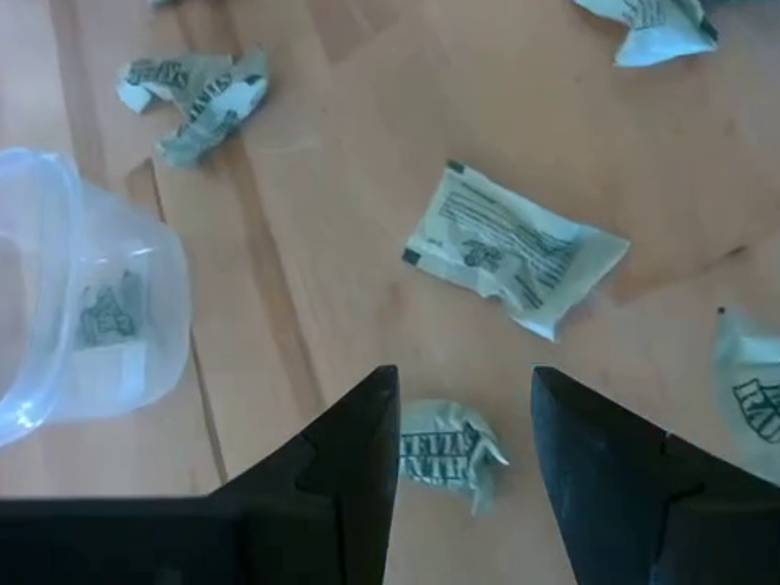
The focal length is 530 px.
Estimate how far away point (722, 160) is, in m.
0.13
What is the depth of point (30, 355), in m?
0.14
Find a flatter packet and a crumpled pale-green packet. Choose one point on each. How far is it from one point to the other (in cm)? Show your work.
Flatter packet: at (512, 249), depth ≈ 14.1 cm
Crumpled pale-green packet: at (444, 455), depth ≈ 13.5 cm
Difference in the image plane ≈ 5.6 cm
Depth difference = 14.1 − 13.5 = 0.6 cm
Straight-line distance = √(difference in the image plane² + depth difference²) = √(5.6² + 0.6²) = 5.6 cm
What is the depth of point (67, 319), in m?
0.14
